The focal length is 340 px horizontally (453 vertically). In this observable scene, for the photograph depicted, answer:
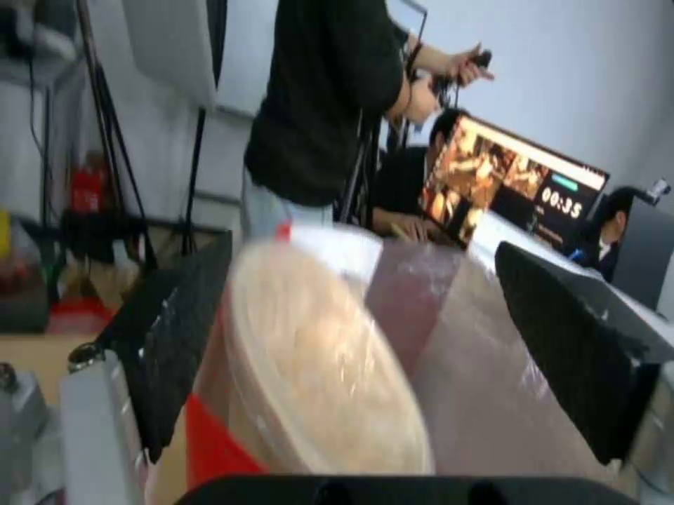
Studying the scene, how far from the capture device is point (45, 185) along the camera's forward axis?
131.0cm

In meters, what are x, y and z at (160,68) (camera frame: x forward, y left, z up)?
(1.546, 0.800, 0.638)

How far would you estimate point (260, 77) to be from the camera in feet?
7.719

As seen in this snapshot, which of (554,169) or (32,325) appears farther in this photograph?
(554,169)

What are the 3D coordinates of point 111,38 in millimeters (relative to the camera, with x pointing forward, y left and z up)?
(2218, 1471, 1068)

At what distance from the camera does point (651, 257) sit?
1364mm

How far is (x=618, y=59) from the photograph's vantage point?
10.782 feet

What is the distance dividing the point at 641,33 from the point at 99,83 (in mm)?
4592

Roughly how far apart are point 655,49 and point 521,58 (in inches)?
60.47

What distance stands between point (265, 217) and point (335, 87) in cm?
32.5

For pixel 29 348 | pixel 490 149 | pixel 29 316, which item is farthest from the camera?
pixel 490 149

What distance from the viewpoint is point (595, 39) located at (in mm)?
3163

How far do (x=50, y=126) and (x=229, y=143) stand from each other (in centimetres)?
133.1

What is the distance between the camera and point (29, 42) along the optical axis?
57.19 inches

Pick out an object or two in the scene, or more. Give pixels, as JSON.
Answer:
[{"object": "bowl", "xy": [316, 366]}]

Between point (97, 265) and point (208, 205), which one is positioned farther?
point (208, 205)

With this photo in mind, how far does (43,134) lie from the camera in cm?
127.3

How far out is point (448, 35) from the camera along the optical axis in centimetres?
285.2
